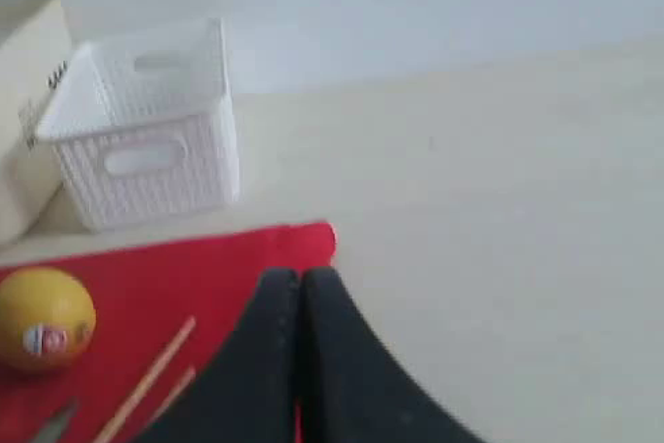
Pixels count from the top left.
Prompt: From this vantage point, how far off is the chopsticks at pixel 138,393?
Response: Roughly 37.4 centimetres

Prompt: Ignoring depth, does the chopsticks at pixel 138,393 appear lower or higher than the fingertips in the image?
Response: Lower

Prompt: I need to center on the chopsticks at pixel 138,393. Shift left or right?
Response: Left

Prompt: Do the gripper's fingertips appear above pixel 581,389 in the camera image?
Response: Yes

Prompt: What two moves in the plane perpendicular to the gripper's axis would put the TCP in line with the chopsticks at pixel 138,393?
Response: 8.7 centimetres left, 19.4 centimetres down

